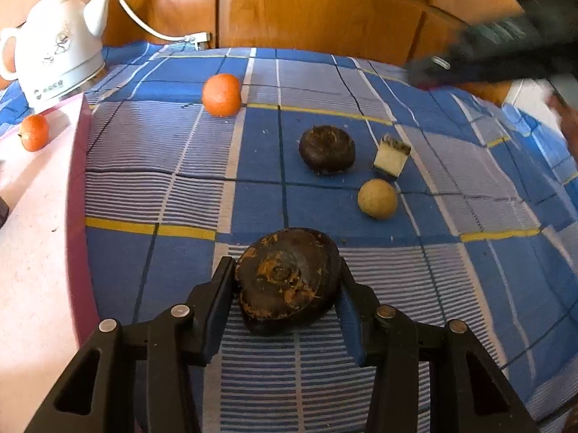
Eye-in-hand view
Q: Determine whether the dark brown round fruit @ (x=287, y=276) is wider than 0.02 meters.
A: Yes
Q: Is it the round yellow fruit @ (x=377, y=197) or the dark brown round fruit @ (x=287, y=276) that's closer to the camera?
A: The dark brown round fruit is closer to the camera.
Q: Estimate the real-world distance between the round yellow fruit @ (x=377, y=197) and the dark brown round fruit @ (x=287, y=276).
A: About 0.088 meters apart.
